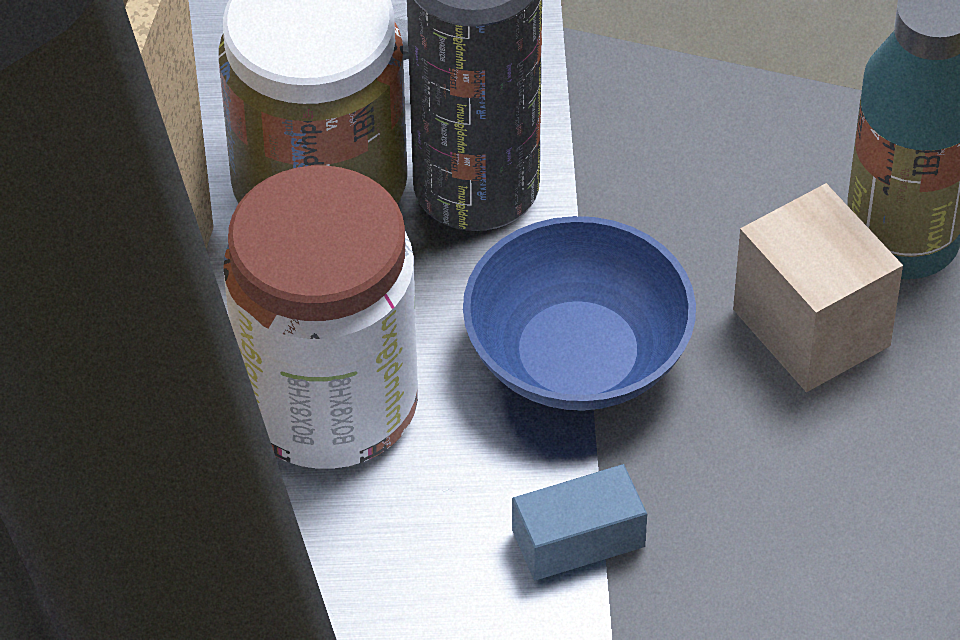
Question: how far apart the block at [579, 522] and the bowl at [579, 312]
(Unit: meters) Leave out the unit.
Answer: 0.12

Question: how far apart point [793, 138] and the jar at [324, 313]
(Unit: meters) Leave out the unit.
Answer: 0.28

Question: how far apart point [621, 444] and point [286, 272]
(Unit: meters) Leave out the unit.
Answer: 0.17

Question: how far apart point [326, 457] and point [826, 613]
(Unit: meters) Leave out the unit.
Answer: 0.20

Question: how far apart point [101, 352] and point [588, 146]
(Unit: meters) Leave out the unit.
Answer: 0.72

Question: Is it more than 1.6 m from the camera to the jar at [324, 313]?
Answer: no

